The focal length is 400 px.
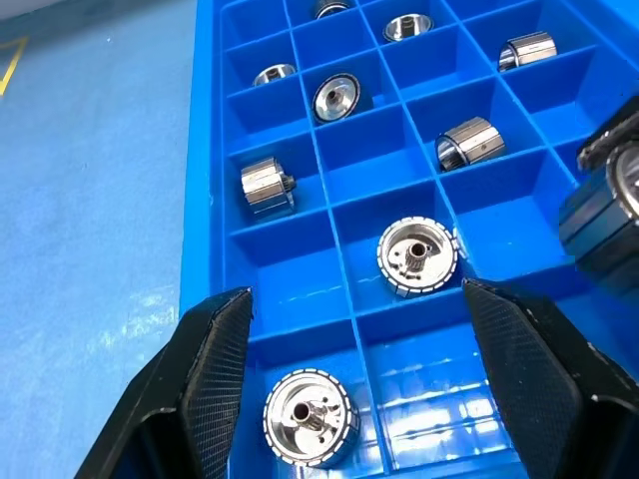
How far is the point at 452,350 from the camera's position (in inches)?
6.90

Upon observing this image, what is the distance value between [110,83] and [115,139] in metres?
0.092

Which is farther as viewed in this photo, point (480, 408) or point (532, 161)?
point (532, 161)

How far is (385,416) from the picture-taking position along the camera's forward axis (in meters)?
0.169

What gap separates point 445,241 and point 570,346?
11.1 cm

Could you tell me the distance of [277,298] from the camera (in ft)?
0.685

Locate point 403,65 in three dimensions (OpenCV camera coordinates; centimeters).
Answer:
(5.5, -11.6, 25.4)

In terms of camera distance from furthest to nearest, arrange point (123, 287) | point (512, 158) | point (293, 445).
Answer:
point (123, 287), point (512, 158), point (293, 445)

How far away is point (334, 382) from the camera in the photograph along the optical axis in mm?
157

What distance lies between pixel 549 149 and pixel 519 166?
14mm

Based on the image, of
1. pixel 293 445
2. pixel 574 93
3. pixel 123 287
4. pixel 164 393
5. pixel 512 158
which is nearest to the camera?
pixel 164 393

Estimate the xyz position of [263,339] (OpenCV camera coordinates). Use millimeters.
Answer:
(-24, 41, 168)

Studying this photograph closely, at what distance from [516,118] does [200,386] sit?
0.199m

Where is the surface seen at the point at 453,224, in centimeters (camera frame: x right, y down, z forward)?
(6.1, -0.9, 17.9)

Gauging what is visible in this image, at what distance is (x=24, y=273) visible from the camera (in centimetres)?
29.0

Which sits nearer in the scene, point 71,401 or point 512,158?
point 512,158

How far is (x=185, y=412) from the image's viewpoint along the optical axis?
0.063 m

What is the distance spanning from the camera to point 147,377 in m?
0.067

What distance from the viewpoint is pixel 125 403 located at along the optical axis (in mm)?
63

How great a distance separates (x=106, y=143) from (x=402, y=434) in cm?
33.0

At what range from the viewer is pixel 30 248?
0.990ft

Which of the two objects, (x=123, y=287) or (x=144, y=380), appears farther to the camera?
(x=123, y=287)

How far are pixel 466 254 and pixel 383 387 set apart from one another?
0.069 meters
